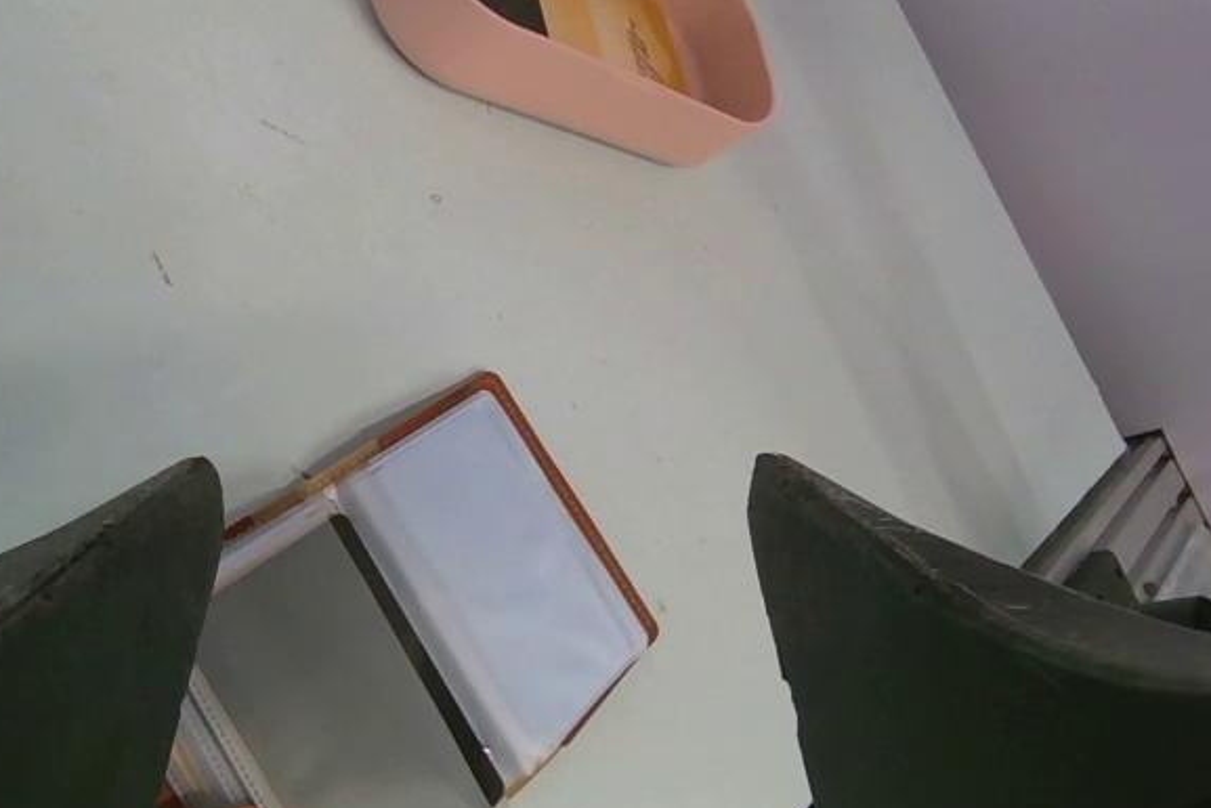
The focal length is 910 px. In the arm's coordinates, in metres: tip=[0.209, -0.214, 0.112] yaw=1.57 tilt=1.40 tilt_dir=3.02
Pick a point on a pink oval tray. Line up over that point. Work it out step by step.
Pink oval tray: at (473, 51)
Spot straight below the gripper: (271, 585)
Gap right in the picture ≈ 0.044 m
Gap up in the picture ≈ 0.184 m
Picture right, in the arm's axes = (cos(yaw), sin(yaw)) = (cos(1.57), sin(1.57)) = (0.001, 1.000)
Picture up, in the arm's axes = (-sin(yaw), cos(yaw)) = (-1.000, 0.001)
Move = gap right · picture right + gap up · picture up = 0.044 · (0.001, 1.000) + 0.184 · (-1.000, 0.001) = (-0.184, 0.044) m
New position = tip + move = (0.209, -0.214) + (-0.184, 0.044) = (0.025, -0.170) m
Distance to move = √((-0.184)² + 0.044²) = 0.189 m
Lined up before the move (within 0.02 m)? 0.189 ≥ 0.02, so no
